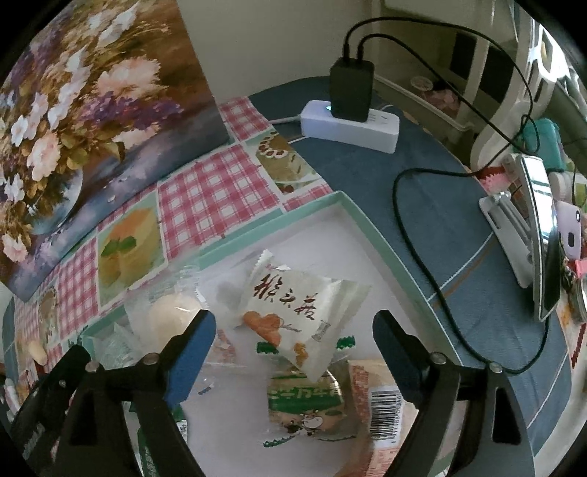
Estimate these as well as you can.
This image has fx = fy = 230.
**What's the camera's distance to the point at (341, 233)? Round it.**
18 cm.

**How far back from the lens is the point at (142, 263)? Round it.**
20 cm.

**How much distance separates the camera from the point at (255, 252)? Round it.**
19 cm.

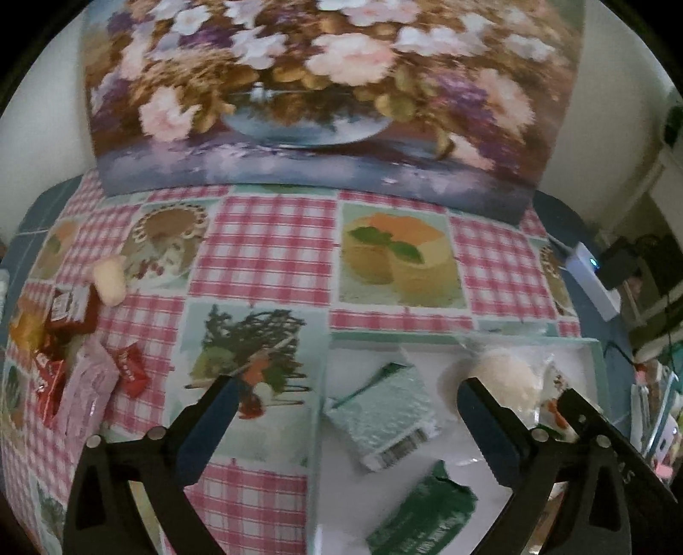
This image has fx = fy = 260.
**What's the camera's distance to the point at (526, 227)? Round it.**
29 cm.

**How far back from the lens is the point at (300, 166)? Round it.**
25 cm.

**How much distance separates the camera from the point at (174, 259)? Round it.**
21 cm.

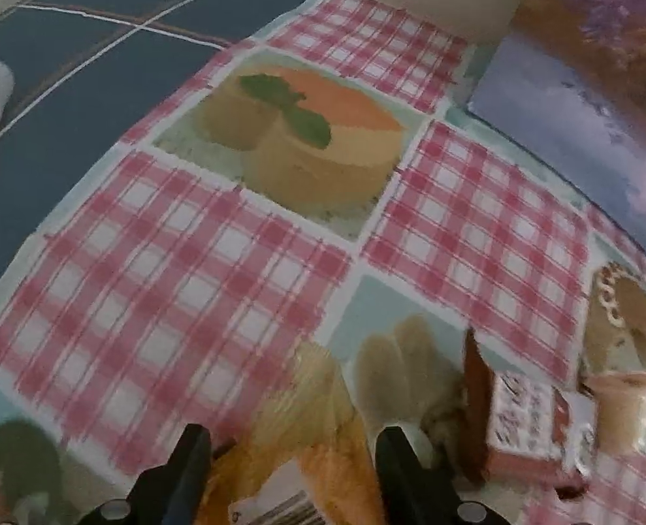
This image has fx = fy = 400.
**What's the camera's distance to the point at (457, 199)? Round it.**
21 cm.

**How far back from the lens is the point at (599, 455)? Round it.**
16 cm.

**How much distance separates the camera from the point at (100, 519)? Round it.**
6 cm.

